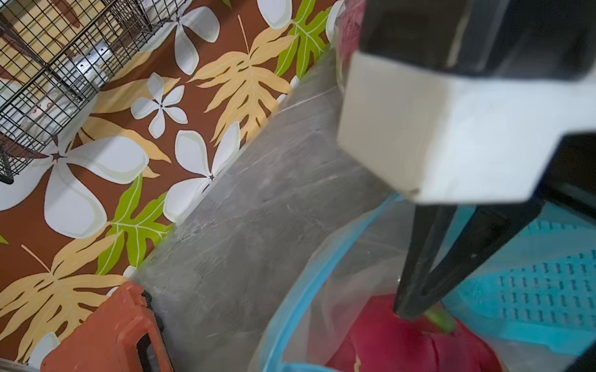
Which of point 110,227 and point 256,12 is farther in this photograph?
point 256,12

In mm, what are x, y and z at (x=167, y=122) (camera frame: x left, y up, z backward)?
(233, 104, -555)

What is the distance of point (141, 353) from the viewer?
0.414 m

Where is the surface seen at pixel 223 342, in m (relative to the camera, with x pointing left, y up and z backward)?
(0.103, -0.199, -0.414)

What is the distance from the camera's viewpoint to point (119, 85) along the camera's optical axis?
48.2cm

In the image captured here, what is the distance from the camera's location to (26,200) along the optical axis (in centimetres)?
43.1

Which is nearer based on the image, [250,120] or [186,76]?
[186,76]

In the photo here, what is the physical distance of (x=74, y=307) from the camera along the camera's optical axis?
1.736 feet

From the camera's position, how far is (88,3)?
424mm

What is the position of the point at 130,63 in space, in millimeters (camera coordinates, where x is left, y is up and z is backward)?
(261, 175, -486)

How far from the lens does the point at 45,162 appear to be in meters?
0.438

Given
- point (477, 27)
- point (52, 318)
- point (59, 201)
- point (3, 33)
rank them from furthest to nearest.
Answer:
point (52, 318)
point (59, 201)
point (3, 33)
point (477, 27)

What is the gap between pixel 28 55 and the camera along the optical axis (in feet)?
1.280

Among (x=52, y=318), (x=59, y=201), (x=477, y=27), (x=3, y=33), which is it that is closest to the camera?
(x=477, y=27)

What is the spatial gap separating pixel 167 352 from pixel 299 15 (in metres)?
0.631

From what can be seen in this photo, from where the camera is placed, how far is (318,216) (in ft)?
1.583

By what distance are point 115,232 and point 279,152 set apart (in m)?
0.328

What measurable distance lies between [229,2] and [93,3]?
222mm

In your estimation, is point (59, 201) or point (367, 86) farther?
point (59, 201)

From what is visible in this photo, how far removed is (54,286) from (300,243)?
0.429m

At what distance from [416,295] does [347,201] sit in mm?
329

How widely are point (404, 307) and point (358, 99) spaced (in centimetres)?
11.2

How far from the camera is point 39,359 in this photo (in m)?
0.508
